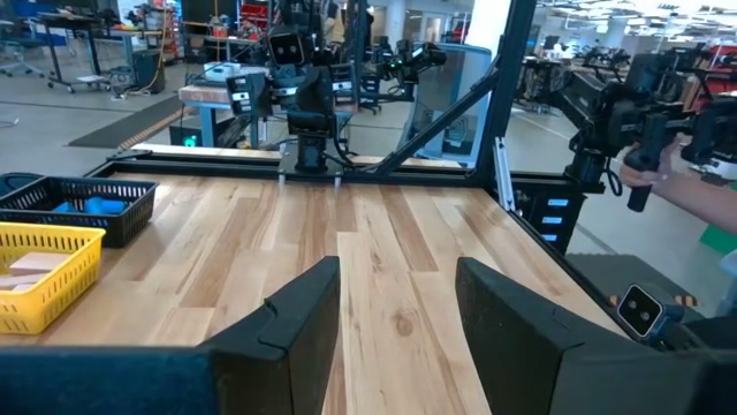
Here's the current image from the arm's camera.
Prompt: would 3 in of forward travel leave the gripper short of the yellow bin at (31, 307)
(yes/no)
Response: Yes

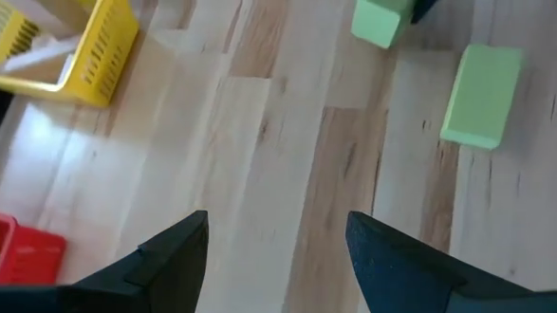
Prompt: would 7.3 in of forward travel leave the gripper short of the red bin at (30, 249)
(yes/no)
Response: No

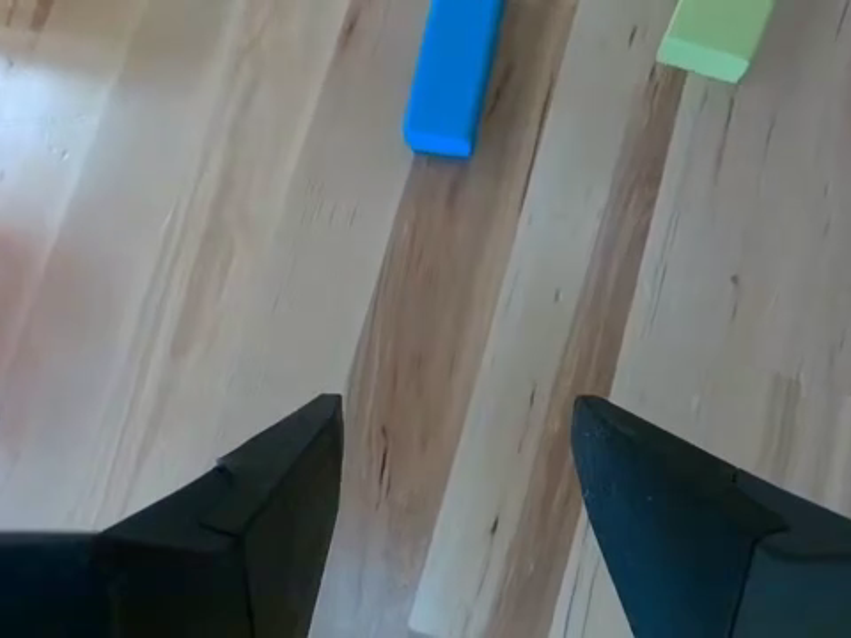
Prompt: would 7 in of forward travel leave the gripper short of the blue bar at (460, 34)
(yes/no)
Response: No

